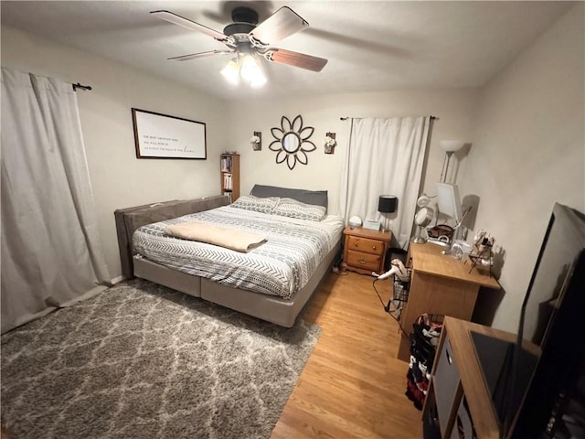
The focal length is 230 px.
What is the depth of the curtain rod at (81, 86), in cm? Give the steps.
Edge pixels: (72, 87), (91, 86)
Real size ≈ 17.8 cm
Size in the image = √((91 - 72)² + (87 - 86)²) = 19 px
Depth = focal length · real size / size in the image = 230 · 17.8 / 19 = 215.5 cm
